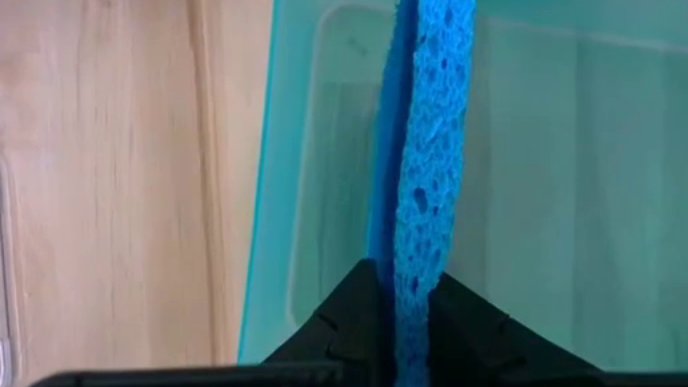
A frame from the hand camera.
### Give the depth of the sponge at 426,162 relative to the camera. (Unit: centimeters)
Estimated at 9.0 cm.

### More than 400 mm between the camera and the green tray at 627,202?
no

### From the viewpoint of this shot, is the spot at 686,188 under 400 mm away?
yes

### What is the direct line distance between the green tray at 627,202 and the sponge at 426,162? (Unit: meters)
Best guess: 0.180 m.

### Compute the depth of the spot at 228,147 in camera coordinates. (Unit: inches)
Roughly 8.5 in.

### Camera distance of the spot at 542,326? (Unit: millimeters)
219 mm, roughly.

